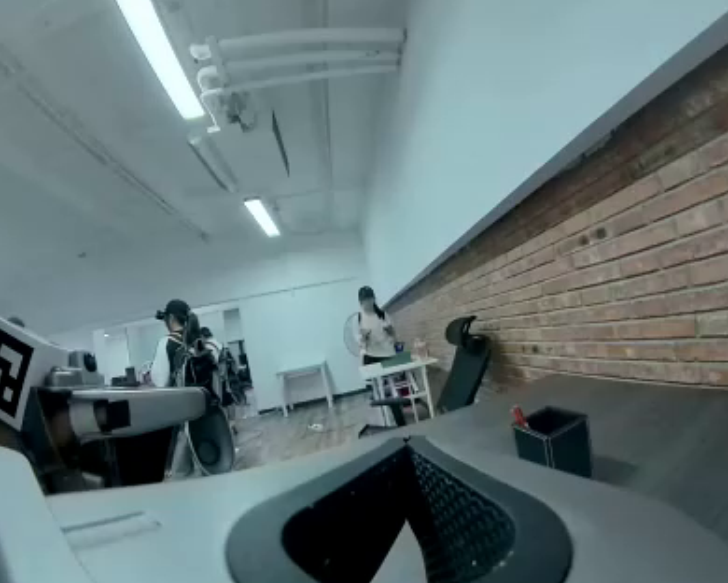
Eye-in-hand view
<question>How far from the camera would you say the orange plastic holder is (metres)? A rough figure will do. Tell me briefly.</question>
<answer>I can't answer that: there isn't an orange plastic holder in the photo.</answer>
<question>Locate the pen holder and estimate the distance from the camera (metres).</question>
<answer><560, 441>, 0.30 m</answer>
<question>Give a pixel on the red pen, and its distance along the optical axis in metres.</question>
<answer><521, 419>, 0.38 m</answer>
